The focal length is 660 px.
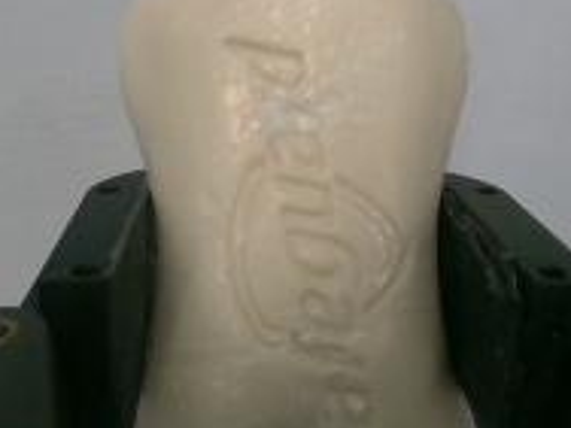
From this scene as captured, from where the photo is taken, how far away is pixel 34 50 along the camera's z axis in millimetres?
149

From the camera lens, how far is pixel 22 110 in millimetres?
146

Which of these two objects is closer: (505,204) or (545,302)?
(545,302)

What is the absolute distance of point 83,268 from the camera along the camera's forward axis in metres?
0.07

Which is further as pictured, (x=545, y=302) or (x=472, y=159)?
(x=472, y=159)

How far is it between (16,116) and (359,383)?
10.7 centimetres

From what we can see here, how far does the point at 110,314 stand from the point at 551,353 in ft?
0.16

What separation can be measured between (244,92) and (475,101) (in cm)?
9.4

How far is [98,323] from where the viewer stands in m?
0.07

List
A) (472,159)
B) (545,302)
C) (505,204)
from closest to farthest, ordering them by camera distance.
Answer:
(545,302) < (505,204) < (472,159)

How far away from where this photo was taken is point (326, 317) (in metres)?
0.08

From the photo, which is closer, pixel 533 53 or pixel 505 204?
pixel 505 204

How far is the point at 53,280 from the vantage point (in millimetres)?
72

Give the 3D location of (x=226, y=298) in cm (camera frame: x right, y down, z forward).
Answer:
(-0.7, 1.0, 7.7)

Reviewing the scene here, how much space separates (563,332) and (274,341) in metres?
0.03

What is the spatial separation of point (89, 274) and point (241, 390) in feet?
0.07

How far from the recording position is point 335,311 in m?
0.08

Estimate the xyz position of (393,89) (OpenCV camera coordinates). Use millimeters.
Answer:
(12, -14, 77)

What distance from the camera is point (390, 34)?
0.08 m

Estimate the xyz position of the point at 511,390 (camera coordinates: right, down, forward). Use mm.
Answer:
(26, 20, 76)

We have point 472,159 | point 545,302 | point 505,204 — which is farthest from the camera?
point 472,159

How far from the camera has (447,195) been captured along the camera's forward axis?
3.88 inches
